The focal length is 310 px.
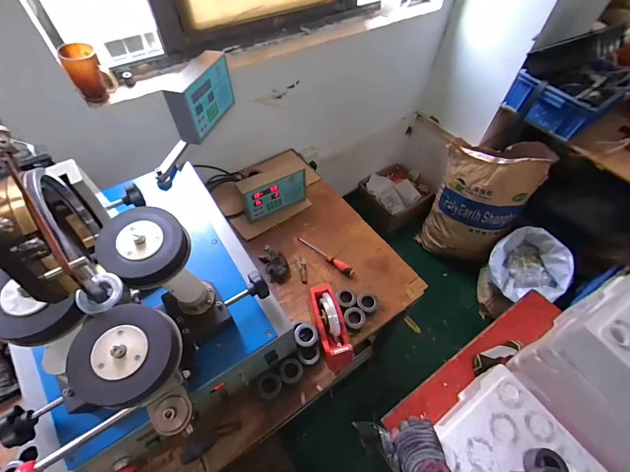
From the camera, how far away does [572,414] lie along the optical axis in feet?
2.321

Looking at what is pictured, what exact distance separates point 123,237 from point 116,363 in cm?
19.5

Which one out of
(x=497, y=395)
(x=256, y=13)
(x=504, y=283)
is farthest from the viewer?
(x=504, y=283)

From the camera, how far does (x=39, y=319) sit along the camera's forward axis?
44.6 cm

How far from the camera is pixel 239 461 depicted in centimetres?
117.4

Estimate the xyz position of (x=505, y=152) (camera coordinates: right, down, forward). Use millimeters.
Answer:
(802, -353, 1319)

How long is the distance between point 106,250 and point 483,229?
1.469 metres

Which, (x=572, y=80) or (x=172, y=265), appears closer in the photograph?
(x=172, y=265)

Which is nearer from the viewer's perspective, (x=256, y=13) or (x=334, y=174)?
(x=256, y=13)

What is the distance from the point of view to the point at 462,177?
1.371 metres

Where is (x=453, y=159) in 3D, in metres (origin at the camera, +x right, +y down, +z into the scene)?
(0.616, -0.338, 1.389)

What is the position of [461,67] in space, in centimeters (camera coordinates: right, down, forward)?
(64.7, -74.5, 138.1)

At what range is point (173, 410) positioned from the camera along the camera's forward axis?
0.496 m

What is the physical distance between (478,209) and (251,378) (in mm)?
1199

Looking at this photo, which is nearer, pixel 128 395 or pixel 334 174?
pixel 128 395

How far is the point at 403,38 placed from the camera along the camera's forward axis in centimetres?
121.7

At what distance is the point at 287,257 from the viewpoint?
3.286 ft

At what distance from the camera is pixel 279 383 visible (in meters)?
0.768

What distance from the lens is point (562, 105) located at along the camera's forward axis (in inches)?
43.92

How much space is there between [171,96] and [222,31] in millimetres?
341

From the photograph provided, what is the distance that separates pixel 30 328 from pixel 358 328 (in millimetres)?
685

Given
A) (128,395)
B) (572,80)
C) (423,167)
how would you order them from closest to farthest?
(128,395), (572,80), (423,167)

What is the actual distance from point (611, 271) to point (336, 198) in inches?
43.21
